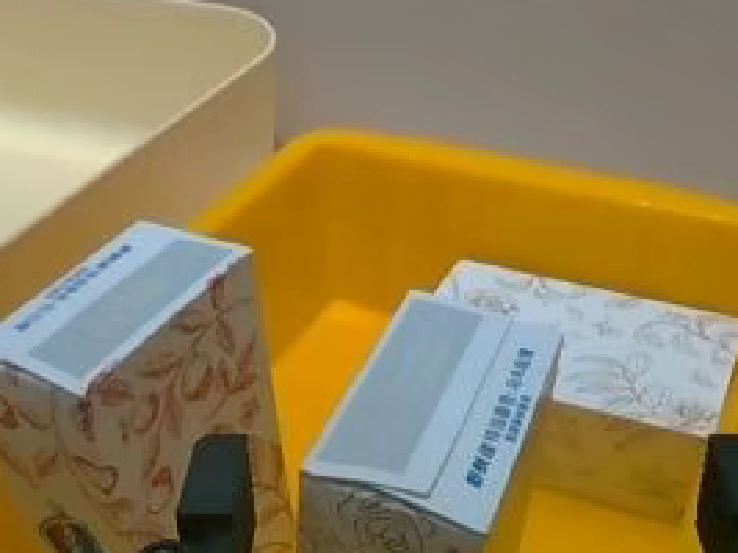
How far does the camera sit from the surface at (689,327) in cm?
33.3cm.
How far back from the lens is the surface at (460,319) in cm?
22.8cm.
How far into the scene is the surface at (579,463), counting from the camera in cm?
31.4cm.
From the camera, how far is the surface at (123,286) in cm?
24.6cm.
